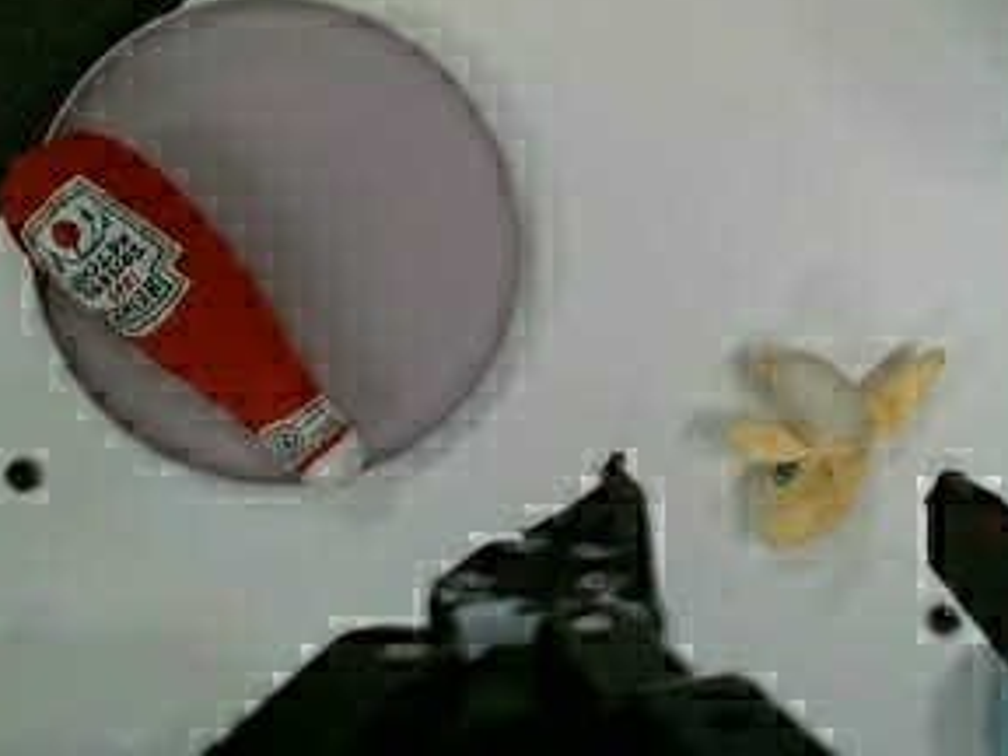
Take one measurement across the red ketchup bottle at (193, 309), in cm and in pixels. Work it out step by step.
True size ≈ 5.9 cm
Opposite edges: (148, 355), (239, 264)
Size in the image = sqrt((239 - 148)^2 + (355 - 264)^2) = 129 px
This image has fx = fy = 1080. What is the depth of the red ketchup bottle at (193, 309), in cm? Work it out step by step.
Depth = focal length * true size / size in the image = 1080 * 5.9 / 129 = 49.4 cm
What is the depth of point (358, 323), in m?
0.553
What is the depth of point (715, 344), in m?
0.566
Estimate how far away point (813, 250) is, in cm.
56.9
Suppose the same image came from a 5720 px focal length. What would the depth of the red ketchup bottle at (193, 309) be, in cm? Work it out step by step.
Depth = focal length * true size / size in the image = 5720 * 5.9 / 129 = 261.6 cm
